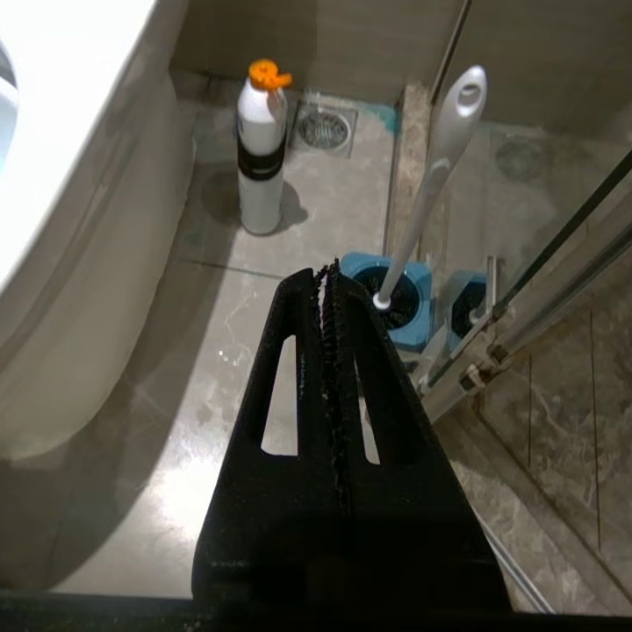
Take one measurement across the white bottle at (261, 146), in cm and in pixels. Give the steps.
Physical span: about 5.7 cm
Endpoints: (237, 145), (284, 148)
Apparent span = sqrt((284 - 237)^2 + (148 - 145)^2) = 47 px
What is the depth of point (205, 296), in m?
0.794
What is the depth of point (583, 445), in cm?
70.8
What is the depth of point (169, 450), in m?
0.703
